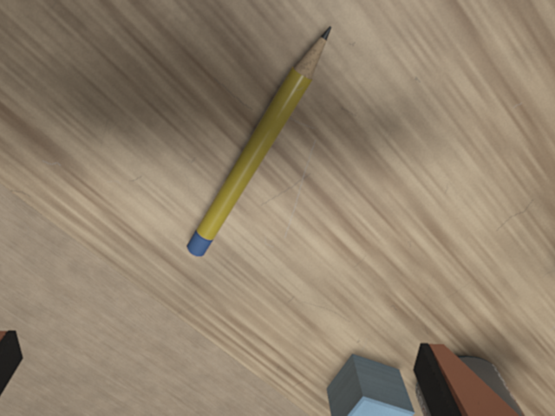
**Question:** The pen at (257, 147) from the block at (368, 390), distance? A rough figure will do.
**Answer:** 6 in

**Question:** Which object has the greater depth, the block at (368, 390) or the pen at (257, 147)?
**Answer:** the block

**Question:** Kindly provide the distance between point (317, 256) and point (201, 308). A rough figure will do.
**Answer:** 3 in

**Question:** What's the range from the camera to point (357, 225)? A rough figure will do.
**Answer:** 10 in

